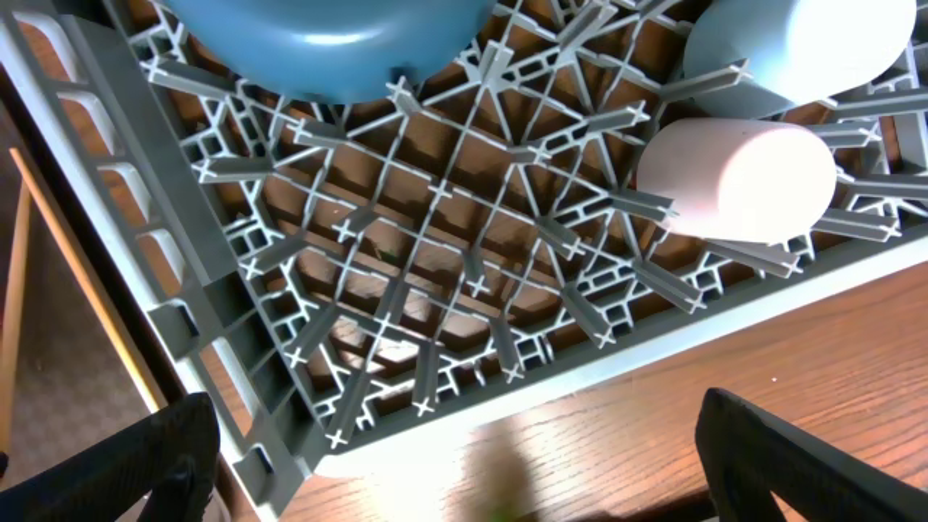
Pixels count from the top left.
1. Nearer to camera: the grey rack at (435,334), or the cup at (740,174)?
I'd say the cup.
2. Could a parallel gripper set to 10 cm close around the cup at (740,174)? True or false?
True.
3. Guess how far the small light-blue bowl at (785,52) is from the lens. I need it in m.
Close to 0.217 m.
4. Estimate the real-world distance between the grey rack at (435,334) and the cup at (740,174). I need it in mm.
My estimate is 214 mm.
